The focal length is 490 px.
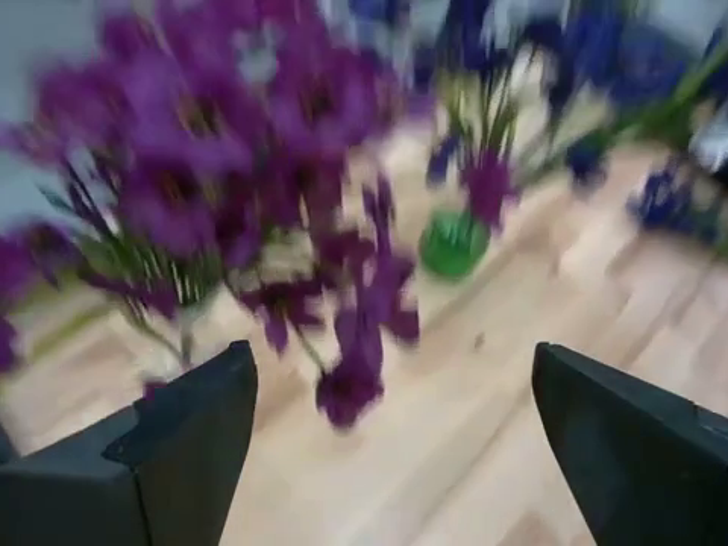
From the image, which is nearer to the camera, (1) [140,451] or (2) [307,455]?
(1) [140,451]

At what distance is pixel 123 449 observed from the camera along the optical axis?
2.36 inches

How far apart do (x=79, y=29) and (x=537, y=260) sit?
1.998m

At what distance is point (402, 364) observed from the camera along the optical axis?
0.464 meters

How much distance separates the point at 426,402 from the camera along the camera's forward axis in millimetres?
449

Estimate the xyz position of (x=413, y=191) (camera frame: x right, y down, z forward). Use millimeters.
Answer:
(57, -95, 577)

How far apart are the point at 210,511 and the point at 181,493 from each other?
0.045 feet

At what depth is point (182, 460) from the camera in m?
0.069

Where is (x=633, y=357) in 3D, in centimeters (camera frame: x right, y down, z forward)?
(28.7, 9.0, 52.7)

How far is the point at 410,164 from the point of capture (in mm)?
598

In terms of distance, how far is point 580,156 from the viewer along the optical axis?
0.295 meters

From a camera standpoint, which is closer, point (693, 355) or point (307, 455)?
point (307, 455)

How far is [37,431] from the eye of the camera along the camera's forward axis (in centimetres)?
36.5

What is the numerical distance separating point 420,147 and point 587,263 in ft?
0.797

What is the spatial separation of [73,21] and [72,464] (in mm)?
2285

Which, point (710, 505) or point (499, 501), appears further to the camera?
point (499, 501)

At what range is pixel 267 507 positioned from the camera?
1.235 ft
